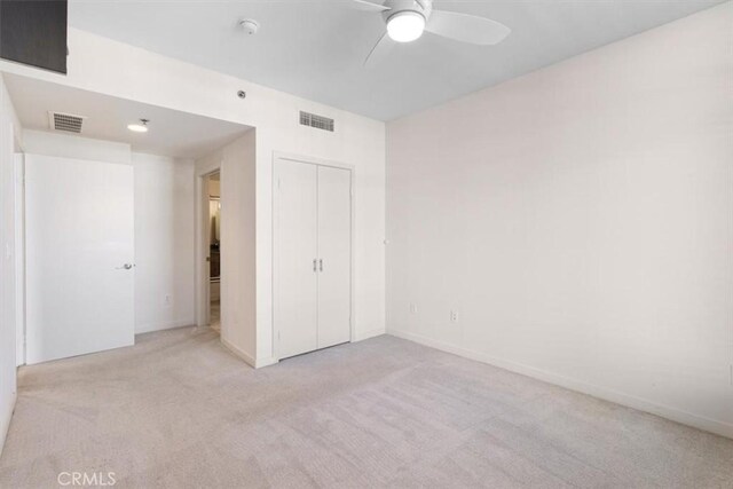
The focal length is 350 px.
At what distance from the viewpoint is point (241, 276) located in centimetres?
371

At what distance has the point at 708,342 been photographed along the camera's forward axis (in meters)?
2.30

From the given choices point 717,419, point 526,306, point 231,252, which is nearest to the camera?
point 717,419

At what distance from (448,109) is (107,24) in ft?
10.0

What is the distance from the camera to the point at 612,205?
2.69 meters

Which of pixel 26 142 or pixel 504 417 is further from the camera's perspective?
pixel 26 142

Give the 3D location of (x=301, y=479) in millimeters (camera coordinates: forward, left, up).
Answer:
(1845, 345, -1253)

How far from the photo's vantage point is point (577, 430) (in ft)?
7.58

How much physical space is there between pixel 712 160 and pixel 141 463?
157 inches

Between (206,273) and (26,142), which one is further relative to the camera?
(206,273)

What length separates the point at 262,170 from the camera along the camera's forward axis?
343 cm

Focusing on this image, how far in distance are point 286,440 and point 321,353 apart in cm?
167

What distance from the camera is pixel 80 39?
2443mm

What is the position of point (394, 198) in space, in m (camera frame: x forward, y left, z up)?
(4.48, -0.36, 0.59)

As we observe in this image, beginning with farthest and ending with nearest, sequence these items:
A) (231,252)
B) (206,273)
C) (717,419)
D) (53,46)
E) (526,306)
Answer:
(206,273) > (231,252) > (526,306) > (717,419) > (53,46)

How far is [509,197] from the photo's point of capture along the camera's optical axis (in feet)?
10.9

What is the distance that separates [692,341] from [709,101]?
1612 mm

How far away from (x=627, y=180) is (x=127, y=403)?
4.16 metres

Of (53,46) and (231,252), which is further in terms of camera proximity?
(231,252)

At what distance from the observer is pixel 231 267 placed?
3.90 m

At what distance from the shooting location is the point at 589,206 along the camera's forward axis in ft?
9.21

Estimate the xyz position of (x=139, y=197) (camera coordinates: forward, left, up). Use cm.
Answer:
(446, 294, 61)

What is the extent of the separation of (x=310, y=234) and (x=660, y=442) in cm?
328
